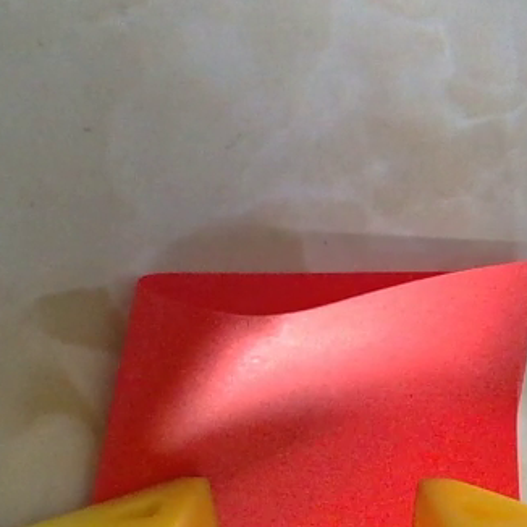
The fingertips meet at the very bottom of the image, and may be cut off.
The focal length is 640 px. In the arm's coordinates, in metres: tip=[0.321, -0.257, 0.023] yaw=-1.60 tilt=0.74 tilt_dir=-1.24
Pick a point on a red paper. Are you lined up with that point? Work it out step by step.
Red paper: pixel (330, 401)
Where the gripper would land, going straight down: (269, 482)
Offset right in the picture ≈ 0.012 m
Offset up in the picture ≈ 0.010 m
Picture right, in the arm's axes = (cos(yaw), sin(yaw)) = (cos(-1.60), sin(-1.60)) = (-0.029, -1.000)
Picture up, in the arm's axes = (-sin(yaw), cos(yaw)) = (1.000, -0.029)
Move = offset right · picture right + offset up · picture up = 0.012 · (-0.029, -1.000) + 0.010 · (1.000, -0.029) = (0.010, -0.012) m
Goal = tip + move = (0.321, -0.257) + (0.010, -0.012) = (0.331, -0.269) m
Length of the move = √(0.010² + (-0.012)²) = 0.016 m
Lined up (within 0.02 m)? 0.016 < 0.02, so yes
